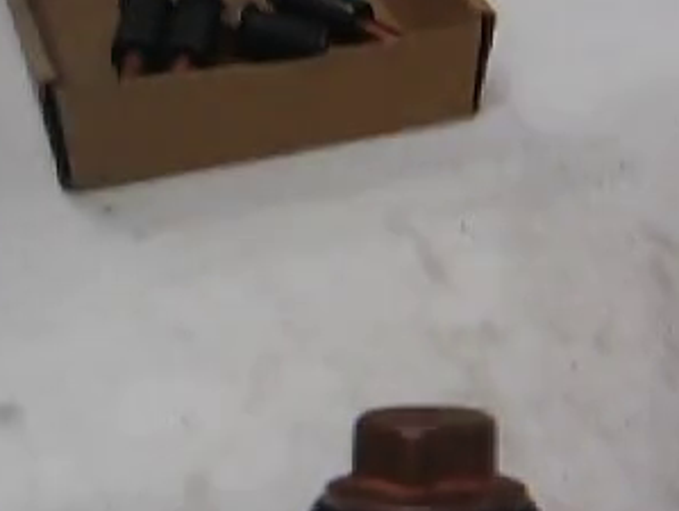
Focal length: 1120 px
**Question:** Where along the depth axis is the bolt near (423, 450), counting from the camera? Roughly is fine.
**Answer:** 11 cm

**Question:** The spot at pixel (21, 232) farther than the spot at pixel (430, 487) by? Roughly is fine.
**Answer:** 24 cm

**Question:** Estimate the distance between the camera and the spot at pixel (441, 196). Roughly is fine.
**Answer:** 37 cm

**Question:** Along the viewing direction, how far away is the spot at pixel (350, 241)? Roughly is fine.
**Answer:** 35 cm

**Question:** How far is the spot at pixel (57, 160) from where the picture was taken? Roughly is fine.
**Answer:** 36 cm

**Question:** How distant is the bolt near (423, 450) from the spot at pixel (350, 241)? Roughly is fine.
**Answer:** 24 cm

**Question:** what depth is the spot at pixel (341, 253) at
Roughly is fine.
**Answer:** 35 cm

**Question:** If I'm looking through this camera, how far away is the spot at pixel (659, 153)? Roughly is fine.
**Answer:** 39 cm

